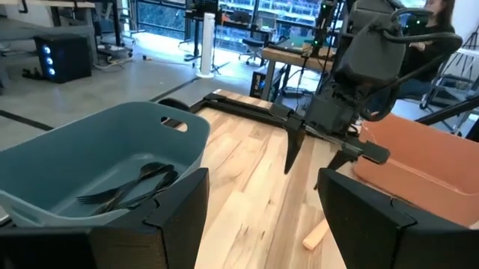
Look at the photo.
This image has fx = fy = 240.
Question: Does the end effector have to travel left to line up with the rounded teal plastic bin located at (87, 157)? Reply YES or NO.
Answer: YES

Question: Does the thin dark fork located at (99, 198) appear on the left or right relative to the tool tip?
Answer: left

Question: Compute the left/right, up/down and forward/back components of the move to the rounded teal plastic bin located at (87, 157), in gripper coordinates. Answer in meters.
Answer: left: 0.266 m, down: 0.111 m, forward: 0.263 m

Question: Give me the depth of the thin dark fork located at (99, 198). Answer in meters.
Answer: about 0.389 m

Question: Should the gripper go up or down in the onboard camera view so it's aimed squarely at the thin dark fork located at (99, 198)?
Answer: down

